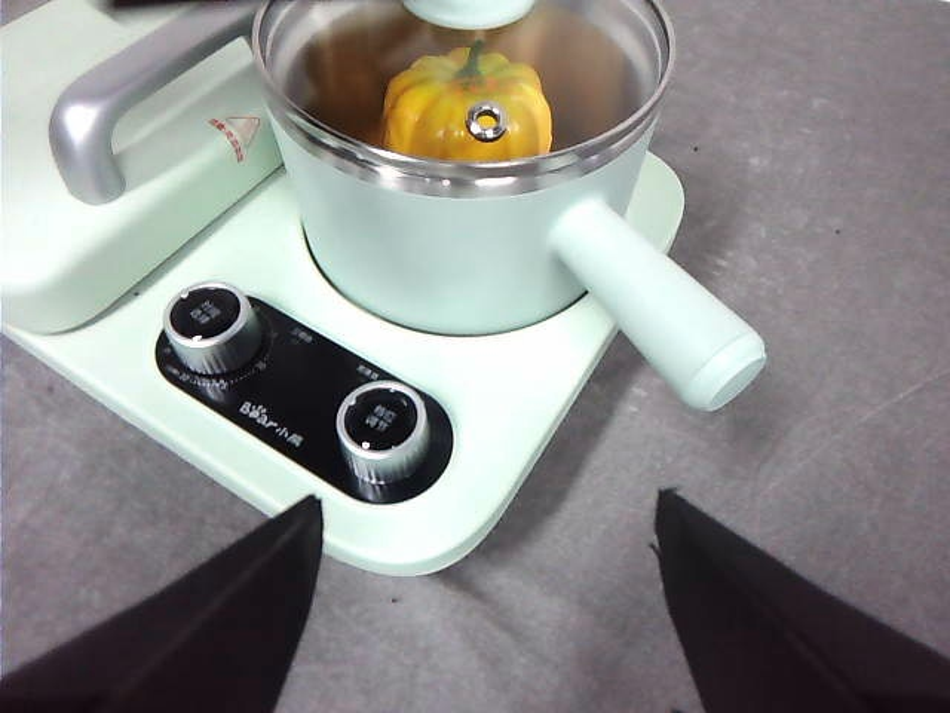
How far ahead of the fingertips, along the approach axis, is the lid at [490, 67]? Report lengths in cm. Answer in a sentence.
Looking down the gripper's axis, the fingertips are behind the lid at [490, 67] by 23.3 cm.
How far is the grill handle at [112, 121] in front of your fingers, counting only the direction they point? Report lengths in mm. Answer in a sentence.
Along the tool axis, the grill handle at [112, 121] sits beyond the tool tip by 175 mm.
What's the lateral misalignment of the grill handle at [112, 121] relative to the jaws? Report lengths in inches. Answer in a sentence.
The left/right gap between the gripper fingers and the grill handle at [112, 121] measures 5.8 in left.
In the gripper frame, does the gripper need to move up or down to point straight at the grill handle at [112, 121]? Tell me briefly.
The gripper should go up.
